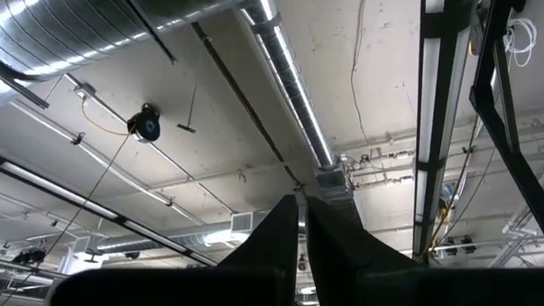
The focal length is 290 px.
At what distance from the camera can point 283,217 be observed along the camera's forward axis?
0.086m

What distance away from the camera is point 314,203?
3.77 inches

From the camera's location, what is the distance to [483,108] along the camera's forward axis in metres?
0.819

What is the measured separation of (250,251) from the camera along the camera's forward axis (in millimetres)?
65

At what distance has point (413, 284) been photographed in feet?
0.123

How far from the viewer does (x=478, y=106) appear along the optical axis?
82.5 centimetres

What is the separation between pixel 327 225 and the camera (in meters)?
0.079

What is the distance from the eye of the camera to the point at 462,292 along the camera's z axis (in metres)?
0.035

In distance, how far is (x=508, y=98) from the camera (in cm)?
68.4
